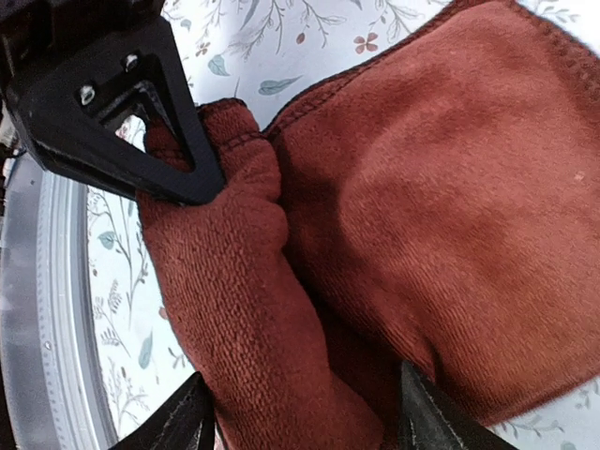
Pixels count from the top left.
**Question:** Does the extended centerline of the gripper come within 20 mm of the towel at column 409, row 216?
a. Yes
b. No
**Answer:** b

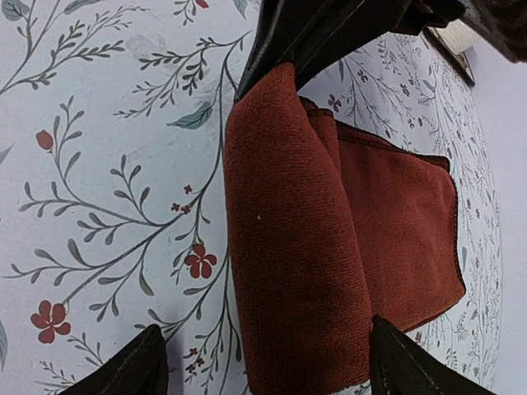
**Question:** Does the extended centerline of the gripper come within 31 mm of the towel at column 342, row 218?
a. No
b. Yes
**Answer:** a

